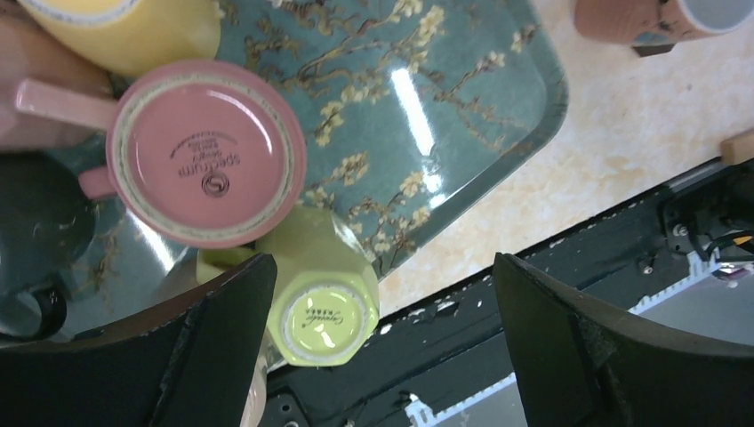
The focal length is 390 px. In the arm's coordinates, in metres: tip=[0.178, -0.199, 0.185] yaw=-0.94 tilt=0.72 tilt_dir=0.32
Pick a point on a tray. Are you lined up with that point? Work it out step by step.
Tray: pixel (462, 116)
Where the gripper would land if lowered vertically: (329, 199)
Error right in the image ≈ 0.113 m
Error up in the image ≈ 0.067 m
Image right, in the arm's axes = (cos(yaw), sin(yaw)) = (cos(-0.94), sin(-0.94)) = (0.590, -0.808)
Image up, in the arm's axes = (-sin(yaw), cos(yaw)) = (0.808, 0.590)
Move = error right × image right + error up × image up = 0.113 × (0.590, -0.808) + 0.067 × (0.808, 0.590) = (0.121, -0.052) m
Goal = tip + move = (0.178, -0.199) + (0.121, -0.052) = (0.299, -0.251) m
Length of the move = √(0.121² + (-0.052)²) = 0.132 m
Lined up (within 0.02 m)? 0.132 ≥ 0.02, so no
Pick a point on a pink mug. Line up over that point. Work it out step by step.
Pink mug: pixel (209, 156)
Where the gripper would land if lowered vertically: (329, 199)
Error right in the image ≈ -0.067 m
Error up in the image ≈ 0.040 m
Image right, in the arm's axes = (cos(yaw), sin(yaw)) = (cos(-0.94), sin(-0.94)) = (0.590, -0.808)
Image up, in the arm's axes = (-sin(yaw), cos(yaw)) = (0.808, 0.590)
Move = error right × image right + error up × image up = -0.067 × (0.590, -0.808) + 0.040 × (0.808, 0.590) = (-0.007, 0.078) m
Goal = tip + move = (0.178, -0.199) + (-0.007, 0.078) = (0.171, -0.121) m
Length of the move = √((-0.007)² + 0.078²) = 0.078 m
Already lined up (within 0.02 m)? 0.078 ≥ 0.02, so no
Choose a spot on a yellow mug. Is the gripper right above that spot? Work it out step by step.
Yellow mug: pixel (124, 27)
Where the gripper would land if lowered vertically: (329, 199)
Error right in the image ≈ -0.099 m
Error up in the image ≈ 0.096 m
Image right, in the arm's axes = (cos(yaw), sin(yaw)) = (cos(-0.94), sin(-0.94)) = (0.590, -0.808)
Image up, in the arm's axes = (-sin(yaw), cos(yaw)) = (0.808, 0.590)
Move = error right × image right + error up × image up = -0.099 × (0.590, -0.808) + 0.096 × (0.808, 0.590) = (0.019, 0.137) m
Goal = tip + move = (0.178, -0.199) + (0.019, 0.137) = (0.197, -0.062) m
Length of the move = √(0.019² + 0.137²) = 0.138 m
Lined up (within 0.02 m)? 0.138 ≥ 0.02, so no
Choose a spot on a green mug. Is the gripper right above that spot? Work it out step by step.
Green mug: pixel (320, 307)
Where the gripper would land if lowered vertically: (329, 199)
Error right in the image ≈ -0.019 m
Error up in the image ≈ -0.041 m
Image right, in the arm's axes = (cos(yaw), sin(yaw)) = (cos(-0.94), sin(-0.94)) = (0.590, -0.808)
Image up, in the arm's axes = (-sin(yaw), cos(yaw)) = (0.808, 0.590)
Move = error right × image right + error up × image up = -0.019 × (0.590, -0.808) + (-0.041) × (0.808, 0.590) = (-0.044, -0.009) m
Goal = tip + move = (0.178, -0.199) + (-0.044, -0.009) = (0.134, -0.208) m
Length of the move = √((-0.044)² + (-0.009)²) = 0.045 m
Lined up (within 0.02 m)? 0.045 ≥ 0.02, so no
